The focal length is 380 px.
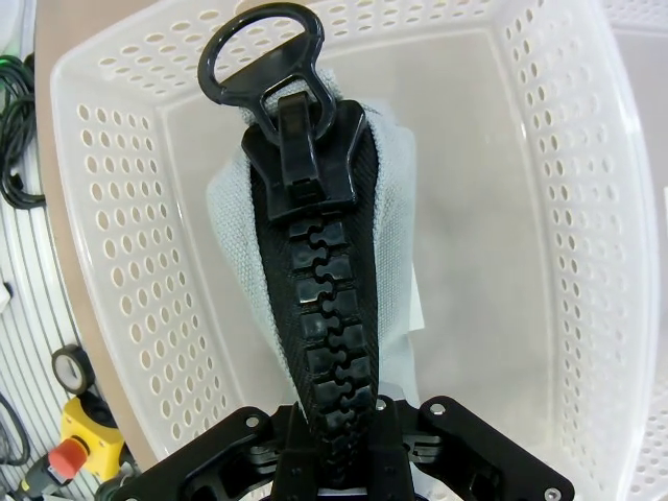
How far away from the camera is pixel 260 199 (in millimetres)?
88

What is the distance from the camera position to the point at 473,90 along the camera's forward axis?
0.566 feet

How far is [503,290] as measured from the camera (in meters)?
0.188

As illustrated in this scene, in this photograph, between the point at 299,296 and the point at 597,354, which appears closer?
the point at 299,296

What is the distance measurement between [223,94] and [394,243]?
0.200 ft

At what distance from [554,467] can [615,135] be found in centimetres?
20.0

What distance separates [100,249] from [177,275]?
0.055 meters

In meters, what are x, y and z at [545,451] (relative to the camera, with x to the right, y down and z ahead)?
(0.139, 0.128, 0.200)

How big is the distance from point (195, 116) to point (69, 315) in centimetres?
32.9

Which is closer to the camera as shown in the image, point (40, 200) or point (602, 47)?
point (602, 47)

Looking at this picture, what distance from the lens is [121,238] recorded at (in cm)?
14.5

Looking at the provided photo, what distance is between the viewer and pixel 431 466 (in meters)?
0.101

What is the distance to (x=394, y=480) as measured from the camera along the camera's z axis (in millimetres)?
74

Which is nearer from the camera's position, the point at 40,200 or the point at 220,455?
the point at 220,455

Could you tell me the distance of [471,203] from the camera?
182mm

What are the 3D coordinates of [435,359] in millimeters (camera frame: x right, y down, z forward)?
(55, 55, 197)

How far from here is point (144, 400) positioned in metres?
0.136

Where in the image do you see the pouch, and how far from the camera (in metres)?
(392,208), 0.096 metres
